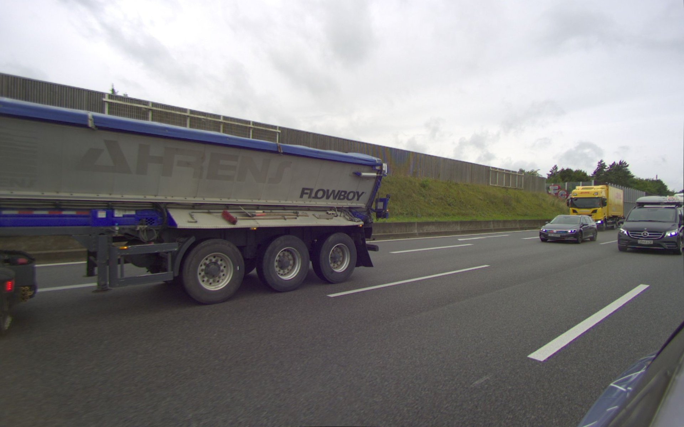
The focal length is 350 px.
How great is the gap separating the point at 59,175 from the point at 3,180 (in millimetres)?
564

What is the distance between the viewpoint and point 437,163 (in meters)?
38.2

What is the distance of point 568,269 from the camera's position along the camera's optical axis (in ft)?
29.9

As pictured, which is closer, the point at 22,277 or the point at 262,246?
the point at 22,277

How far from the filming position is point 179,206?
19.4 feet

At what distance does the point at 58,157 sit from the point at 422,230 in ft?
64.7

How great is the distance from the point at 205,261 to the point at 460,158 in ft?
129

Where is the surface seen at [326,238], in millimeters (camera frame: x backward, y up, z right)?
(-7876, -628, -238)

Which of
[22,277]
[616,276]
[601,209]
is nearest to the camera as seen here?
[22,277]

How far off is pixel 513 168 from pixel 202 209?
5179cm

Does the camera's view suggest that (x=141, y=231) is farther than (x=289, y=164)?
No

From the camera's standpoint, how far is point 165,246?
17.4ft

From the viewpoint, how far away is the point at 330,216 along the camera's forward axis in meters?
7.62

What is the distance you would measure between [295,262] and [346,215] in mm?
1695

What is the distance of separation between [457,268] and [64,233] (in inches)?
328

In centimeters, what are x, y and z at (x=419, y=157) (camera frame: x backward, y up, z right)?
(-3616, 516, 844)

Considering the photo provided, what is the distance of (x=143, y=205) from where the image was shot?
556 centimetres

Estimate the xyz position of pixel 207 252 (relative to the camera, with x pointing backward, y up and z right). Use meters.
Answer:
(-5.67, -0.66, -2.07)

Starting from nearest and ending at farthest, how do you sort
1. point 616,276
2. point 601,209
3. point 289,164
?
point 289,164 → point 616,276 → point 601,209

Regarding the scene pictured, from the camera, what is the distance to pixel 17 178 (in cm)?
450

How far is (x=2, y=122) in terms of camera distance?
4.18 metres

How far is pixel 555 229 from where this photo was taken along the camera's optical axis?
1855 cm
